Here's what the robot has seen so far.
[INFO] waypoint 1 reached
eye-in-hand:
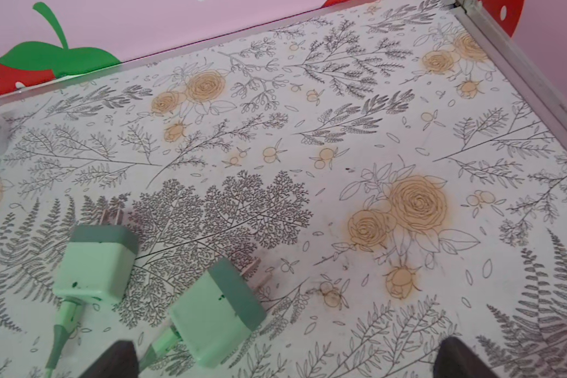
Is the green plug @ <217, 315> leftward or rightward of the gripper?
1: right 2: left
2: left
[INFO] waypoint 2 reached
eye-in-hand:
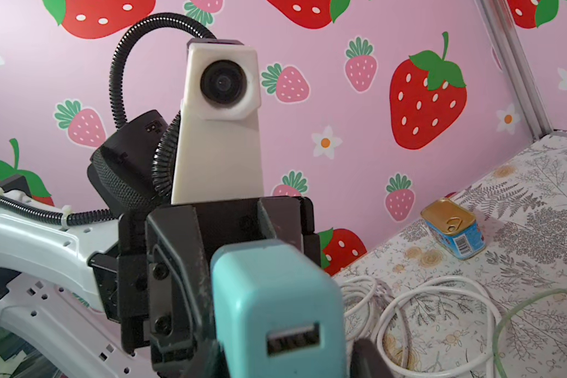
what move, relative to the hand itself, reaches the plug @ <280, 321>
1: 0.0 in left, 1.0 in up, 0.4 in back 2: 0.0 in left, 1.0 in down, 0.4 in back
1: 0.0 in left, 1.0 in up, 0.4 in back
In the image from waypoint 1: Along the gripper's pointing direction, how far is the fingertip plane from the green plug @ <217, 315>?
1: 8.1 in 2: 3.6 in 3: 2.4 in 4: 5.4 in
2: 3.6 in
